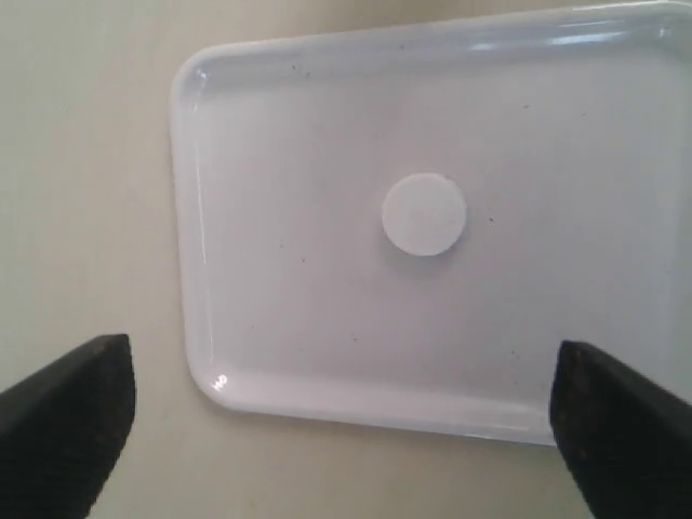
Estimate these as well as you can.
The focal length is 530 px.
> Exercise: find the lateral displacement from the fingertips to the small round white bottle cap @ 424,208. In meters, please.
right by 0.038 m
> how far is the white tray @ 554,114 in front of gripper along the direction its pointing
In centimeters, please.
14.5 cm
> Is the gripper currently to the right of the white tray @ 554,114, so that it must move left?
no
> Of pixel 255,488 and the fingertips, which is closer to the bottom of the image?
pixel 255,488
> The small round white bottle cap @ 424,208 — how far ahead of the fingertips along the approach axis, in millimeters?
146 mm
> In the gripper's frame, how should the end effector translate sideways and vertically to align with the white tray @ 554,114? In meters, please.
right by 0.093 m / up by 0.038 m
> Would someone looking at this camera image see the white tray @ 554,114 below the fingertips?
no
